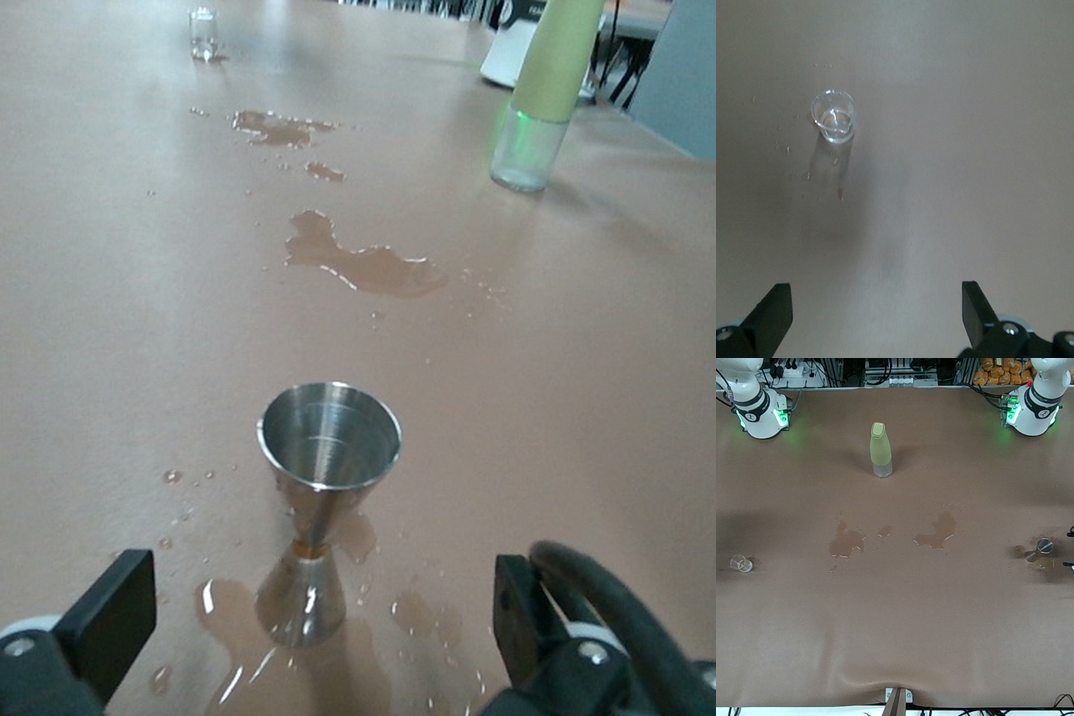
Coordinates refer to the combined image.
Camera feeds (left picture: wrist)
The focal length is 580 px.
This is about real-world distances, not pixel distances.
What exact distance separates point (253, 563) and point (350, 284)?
266 mm

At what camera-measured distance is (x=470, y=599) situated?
0.928 ft

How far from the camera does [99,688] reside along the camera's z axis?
0.403 feet

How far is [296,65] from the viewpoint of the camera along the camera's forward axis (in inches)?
39.07

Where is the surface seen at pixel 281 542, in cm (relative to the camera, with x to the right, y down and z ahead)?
(-3.9, 9.3, 29.2)

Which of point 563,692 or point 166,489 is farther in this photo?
point 166,489

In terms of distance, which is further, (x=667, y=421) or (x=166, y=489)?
(x=667, y=421)

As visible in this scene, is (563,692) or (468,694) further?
(468,694)

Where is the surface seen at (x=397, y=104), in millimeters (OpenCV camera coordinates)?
(61, -392, 897)

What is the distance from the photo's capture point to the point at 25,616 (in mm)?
245

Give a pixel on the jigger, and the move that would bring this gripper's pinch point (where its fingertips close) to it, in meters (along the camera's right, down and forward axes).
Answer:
[326, 492], offset (0.000, -0.022, 0.015)

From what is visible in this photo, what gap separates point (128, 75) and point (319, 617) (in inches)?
32.57

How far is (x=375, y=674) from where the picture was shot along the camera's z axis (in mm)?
248

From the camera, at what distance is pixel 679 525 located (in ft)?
1.107

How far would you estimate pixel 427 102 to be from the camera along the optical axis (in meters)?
0.935

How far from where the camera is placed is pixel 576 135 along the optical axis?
927 mm

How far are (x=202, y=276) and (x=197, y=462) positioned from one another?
7.44 inches

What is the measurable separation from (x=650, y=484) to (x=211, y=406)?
0.279 m
